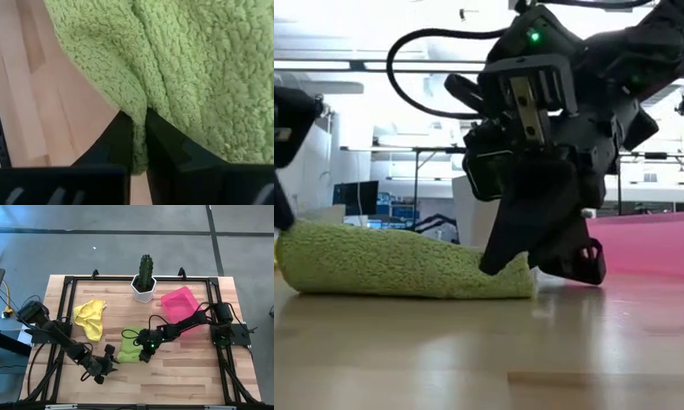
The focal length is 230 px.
What vertical offset, in the gripper frame, lies between the green towel at (135, 105) and the gripper's approach axis (centimetres)?
1 centimetre up
distance camera the green towel at (135, 105)
(a) 10 centimetres
(b) 5 centimetres
(c) 21 centimetres
(d) 2 centimetres
a
